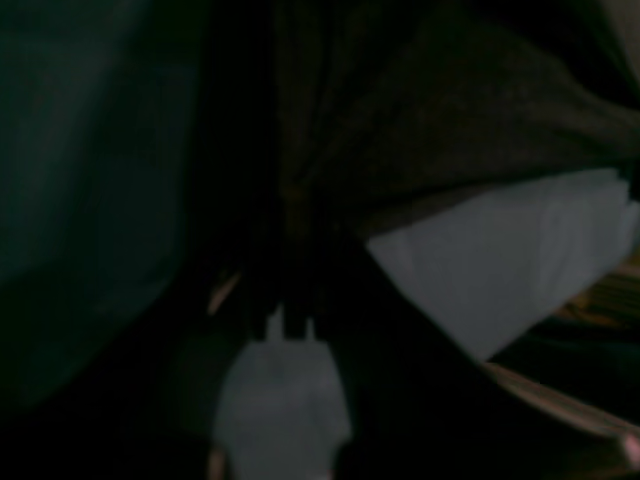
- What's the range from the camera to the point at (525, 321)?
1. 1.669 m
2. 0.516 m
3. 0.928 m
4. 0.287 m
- 4. 0.287 m
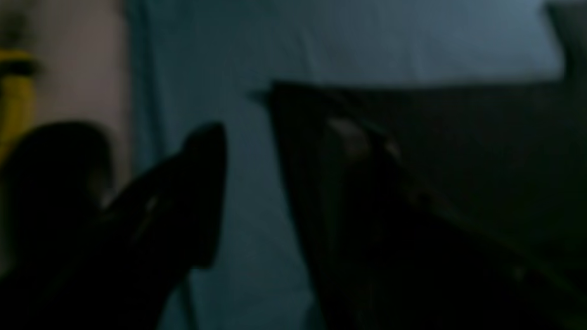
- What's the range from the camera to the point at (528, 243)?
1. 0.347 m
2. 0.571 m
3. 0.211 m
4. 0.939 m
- 1. 0.347 m
